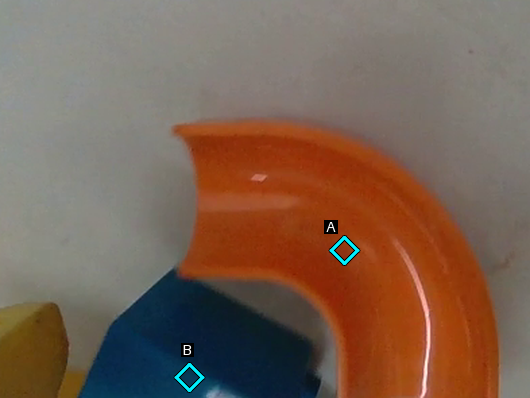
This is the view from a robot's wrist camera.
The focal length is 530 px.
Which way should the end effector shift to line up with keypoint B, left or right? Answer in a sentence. With respect to the fingers, keypoint B is located on the left.
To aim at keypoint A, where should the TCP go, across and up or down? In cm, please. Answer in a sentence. Pointing the fingers straight at keypoint A calls for a shift of 0.7 cm right and 0.4 cm up.
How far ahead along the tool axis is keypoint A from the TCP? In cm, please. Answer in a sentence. The forward distance from the fingertips along the approach axis to keypoint A is 1.7 cm.
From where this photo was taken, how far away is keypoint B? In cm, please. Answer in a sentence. The camera sees keypoint B at a depth of 9.6 cm.
